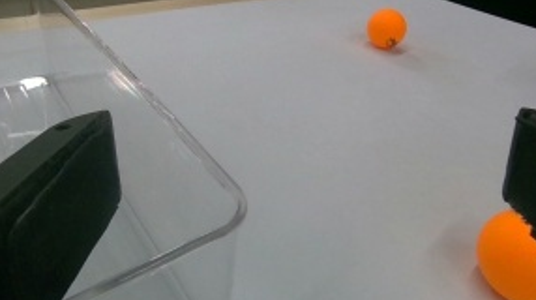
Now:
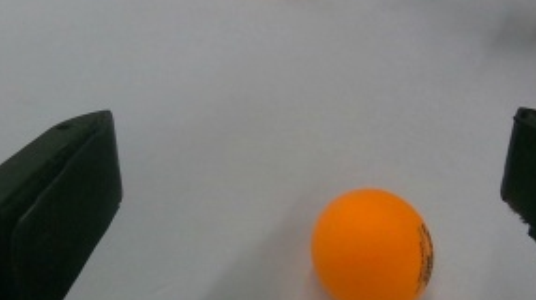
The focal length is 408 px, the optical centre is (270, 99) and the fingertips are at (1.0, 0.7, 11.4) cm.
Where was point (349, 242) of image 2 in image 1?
[510, 247]
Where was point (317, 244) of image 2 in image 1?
[481, 250]
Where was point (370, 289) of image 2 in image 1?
[528, 285]
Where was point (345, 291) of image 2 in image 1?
[508, 285]
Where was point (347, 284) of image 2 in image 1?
[509, 279]
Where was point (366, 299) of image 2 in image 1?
[525, 293]
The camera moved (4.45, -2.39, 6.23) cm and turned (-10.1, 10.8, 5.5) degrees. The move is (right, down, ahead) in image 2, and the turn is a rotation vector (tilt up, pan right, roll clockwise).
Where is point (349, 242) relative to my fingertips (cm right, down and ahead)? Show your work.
Same point in image 1: (510, 247)
Lens distortion: small
Corrected for the turn = (510, 247) rotated by (10.1, -10.8, -5.5) degrees = (417, 144)
Disparity in y = 144 - 242 = -98 px
Pixels from centre = 144 - 99 = 45 px
Depth = (focal length × move down - pixels from centre × move ahead) / disparity = (408 × (-2.39) - 45 × 6.23) / (-98) = (-975.12 - 280.35) / (-98) = -1255.47 / (-98) = 12.8 cm
Right of the camera = (x - centre x) × depth / focal length = (349 - 270) × 12.8 / 408 = 2.5 cm
Down from the camera = (y - centre y) × depth / focal length = (242 - 99) × 12.8 / 408 = 4.5 cm
Offset = (right, down, depth) - fingertips = (2.5, 4.5, 12.8) - (1.0, 0.7, 11.4) = (1.5, 3.8, 1.4) cm
Between the fingers? no
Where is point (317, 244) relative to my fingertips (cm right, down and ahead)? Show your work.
Same point in image 1: (481, 250)
Lens distortion: small
Corrected for the turn = (481, 250) rotated by (10.1, -10.8, -5.5) degrees = (393, 150)
Disparity in y = 150 - 244 = -94 px
Pixels from centre = 150 - 99 = 51 px
Depth = (focal length × move down - pixels from centre × move ahead) / disparity = (408 × (-2.39) - 51 × 6.23) / (-94) = (-975.12 - 317.73) / (-94) = -1292.85 / (-94) = 13.8 cm
Right of the camera = (x - centre x) × depth / focal length = (317 - 270) × 13.8 / 408 = 1.6 cm
Down from the camera = (y - centre y) × depth / focal length = (244 - 99) × 13.8 / 408 = 4.9 cm
Offset = (right, down, depth) - fingertips = (1.6, 4.9, 13.8) - (1.0, 0.7, 11.4) = (0.6, 4.2, 2.4) cm
Between the fingers? no
